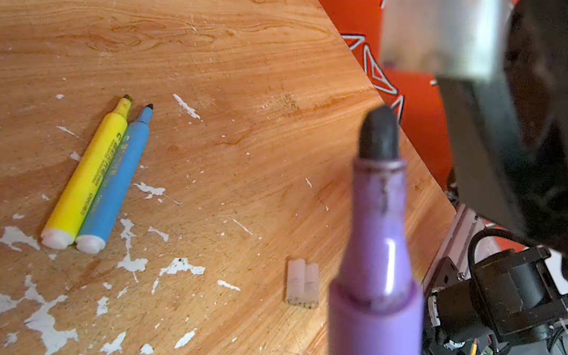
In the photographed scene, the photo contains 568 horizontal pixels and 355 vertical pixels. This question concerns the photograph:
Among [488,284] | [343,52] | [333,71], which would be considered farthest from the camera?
[343,52]

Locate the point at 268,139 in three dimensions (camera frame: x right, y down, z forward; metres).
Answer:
(-0.012, -0.038, 0.396)

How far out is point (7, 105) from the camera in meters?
0.271

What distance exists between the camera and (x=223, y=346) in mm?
267

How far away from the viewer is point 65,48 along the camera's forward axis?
0.314 metres

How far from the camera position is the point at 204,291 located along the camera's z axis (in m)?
0.279

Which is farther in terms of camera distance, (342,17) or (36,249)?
(342,17)

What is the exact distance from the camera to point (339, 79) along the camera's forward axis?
1.819 feet

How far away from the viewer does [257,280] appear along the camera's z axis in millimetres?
307

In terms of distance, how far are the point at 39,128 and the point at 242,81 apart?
193mm

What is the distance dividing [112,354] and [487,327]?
13.58 inches

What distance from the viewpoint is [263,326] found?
289mm

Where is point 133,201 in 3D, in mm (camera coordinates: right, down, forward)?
(-103, 17, 285)

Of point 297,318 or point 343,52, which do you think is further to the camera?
point 343,52

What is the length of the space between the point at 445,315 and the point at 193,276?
0.284 meters

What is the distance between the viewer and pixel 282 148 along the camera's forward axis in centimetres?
40.2

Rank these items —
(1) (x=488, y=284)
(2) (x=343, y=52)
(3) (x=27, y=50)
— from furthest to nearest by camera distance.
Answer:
(2) (x=343, y=52) > (1) (x=488, y=284) > (3) (x=27, y=50)

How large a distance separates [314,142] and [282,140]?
0.170 feet

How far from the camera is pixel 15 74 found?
0.284 meters

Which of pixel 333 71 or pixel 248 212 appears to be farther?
pixel 333 71

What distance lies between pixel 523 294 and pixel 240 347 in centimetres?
26.6

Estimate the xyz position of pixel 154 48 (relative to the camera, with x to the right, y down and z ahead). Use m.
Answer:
(-0.113, -0.112, 0.365)

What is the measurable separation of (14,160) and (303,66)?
342 millimetres
